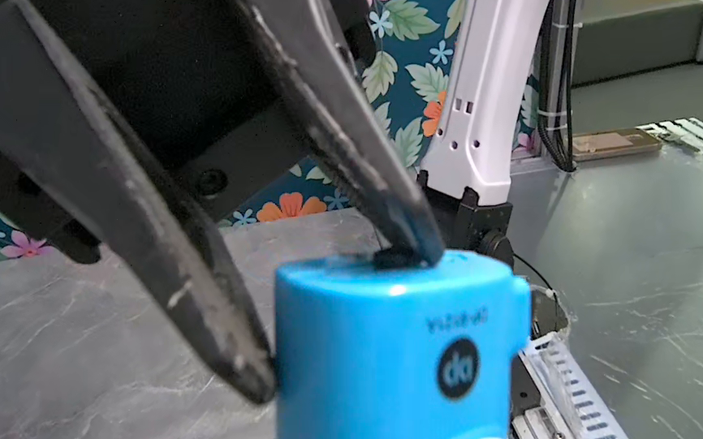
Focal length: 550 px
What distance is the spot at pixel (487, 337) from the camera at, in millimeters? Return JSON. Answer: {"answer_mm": 69}
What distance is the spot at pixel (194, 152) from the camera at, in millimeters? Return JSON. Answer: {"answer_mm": 134}
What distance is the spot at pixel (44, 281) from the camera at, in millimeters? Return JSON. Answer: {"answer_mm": 683}
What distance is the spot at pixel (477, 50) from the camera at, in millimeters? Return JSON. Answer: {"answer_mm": 380}
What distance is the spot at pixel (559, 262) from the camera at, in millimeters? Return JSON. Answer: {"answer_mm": 622}
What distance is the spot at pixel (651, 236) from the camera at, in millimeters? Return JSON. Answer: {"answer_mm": 646}
